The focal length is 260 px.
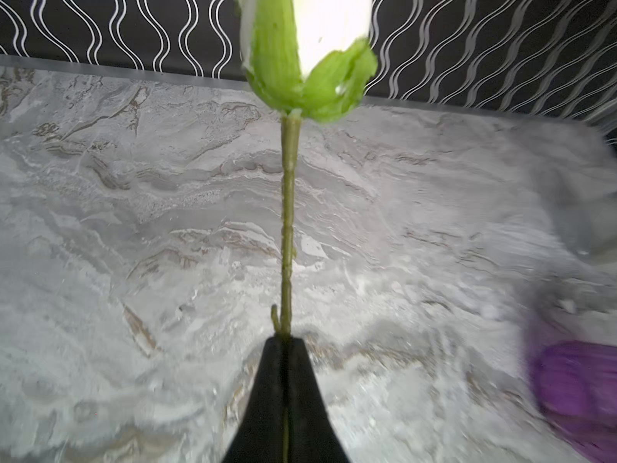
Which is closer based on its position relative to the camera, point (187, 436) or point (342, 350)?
point (187, 436)

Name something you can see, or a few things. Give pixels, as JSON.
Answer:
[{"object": "long thin green stem", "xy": [288, 224]}]

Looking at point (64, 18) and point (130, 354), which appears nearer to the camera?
point (130, 354)

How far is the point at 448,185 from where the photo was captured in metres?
0.40

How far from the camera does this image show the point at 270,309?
267 millimetres

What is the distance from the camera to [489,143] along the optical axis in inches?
18.01

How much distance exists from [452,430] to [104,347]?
33.6 centimetres

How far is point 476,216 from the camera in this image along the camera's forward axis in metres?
0.39

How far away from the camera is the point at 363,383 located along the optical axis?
26.9 cm

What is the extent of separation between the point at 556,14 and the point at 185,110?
0.54 metres

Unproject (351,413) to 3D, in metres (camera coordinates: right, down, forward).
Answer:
(0.039, 0.159, 0.257)

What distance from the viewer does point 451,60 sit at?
1.371 ft

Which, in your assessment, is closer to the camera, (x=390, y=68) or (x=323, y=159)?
(x=323, y=159)

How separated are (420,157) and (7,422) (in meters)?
0.51

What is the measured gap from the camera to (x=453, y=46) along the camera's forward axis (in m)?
0.40

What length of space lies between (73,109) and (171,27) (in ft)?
0.50

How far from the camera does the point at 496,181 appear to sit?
0.43m

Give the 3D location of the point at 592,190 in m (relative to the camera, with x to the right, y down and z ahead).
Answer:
(0.486, -0.068, 0.482)
